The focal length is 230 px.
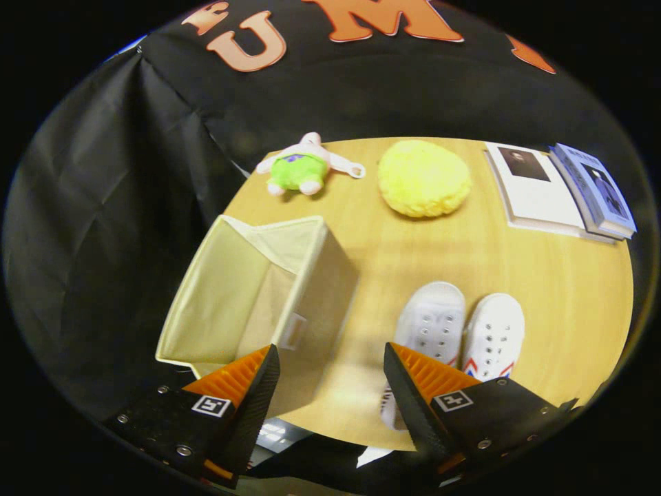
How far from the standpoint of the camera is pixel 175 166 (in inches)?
30.21

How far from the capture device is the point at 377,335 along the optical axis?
1.038 ft

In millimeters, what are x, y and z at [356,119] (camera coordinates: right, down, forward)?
(85, -488, 631)

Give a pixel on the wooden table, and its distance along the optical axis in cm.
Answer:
[405, 255], 37.1 cm

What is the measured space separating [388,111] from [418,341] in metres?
0.692

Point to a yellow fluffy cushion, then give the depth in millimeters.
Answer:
[424,178], 317 millimeters

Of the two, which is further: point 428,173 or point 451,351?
point 428,173

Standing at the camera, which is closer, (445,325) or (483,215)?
(445,325)

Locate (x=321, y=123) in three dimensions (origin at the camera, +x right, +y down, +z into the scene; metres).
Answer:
(-0.030, -0.509, 0.692)

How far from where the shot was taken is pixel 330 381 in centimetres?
29.8

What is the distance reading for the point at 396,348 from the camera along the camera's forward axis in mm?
125

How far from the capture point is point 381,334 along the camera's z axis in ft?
1.031

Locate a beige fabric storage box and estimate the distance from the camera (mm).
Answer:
(240,296), 385 mm

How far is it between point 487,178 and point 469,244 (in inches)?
7.90

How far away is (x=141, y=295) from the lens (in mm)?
632

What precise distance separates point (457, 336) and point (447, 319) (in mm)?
30

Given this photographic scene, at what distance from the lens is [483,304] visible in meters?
0.248

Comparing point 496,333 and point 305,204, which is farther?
point 305,204

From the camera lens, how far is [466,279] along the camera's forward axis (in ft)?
1.014

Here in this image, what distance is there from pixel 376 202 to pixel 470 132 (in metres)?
0.429
